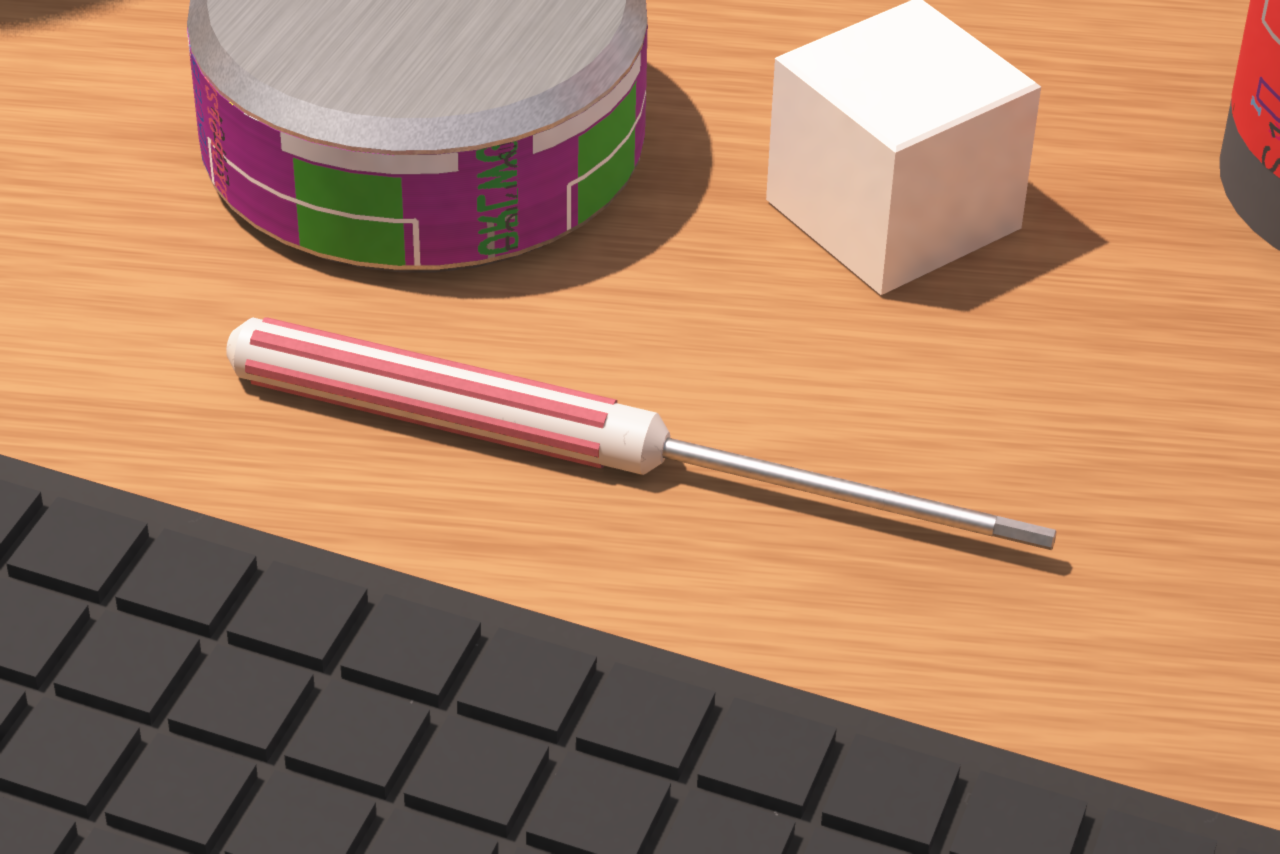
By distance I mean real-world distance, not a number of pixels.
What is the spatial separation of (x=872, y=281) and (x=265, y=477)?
4.61 inches

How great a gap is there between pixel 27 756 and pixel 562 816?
0.08 meters

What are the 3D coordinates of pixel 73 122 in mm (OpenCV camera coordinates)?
(-110, -59, 553)

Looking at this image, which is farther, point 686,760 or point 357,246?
point 357,246

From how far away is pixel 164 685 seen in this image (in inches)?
16.70

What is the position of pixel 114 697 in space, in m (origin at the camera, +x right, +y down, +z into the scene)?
(-0.078, 0.040, 0.422)

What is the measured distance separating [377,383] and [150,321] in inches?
1.99

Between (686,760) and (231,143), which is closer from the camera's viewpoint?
(686,760)

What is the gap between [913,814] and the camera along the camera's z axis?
16.10 inches

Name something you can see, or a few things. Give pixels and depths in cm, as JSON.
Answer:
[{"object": "cube", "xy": [900, 144], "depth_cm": 49.7}]

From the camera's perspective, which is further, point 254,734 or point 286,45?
point 286,45

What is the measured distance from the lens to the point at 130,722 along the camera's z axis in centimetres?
42.3

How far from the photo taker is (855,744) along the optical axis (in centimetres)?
41.8

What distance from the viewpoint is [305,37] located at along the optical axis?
20.28 inches

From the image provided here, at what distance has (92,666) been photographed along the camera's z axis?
42.7cm

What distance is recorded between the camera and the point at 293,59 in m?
0.51

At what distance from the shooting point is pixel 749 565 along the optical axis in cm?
46.9
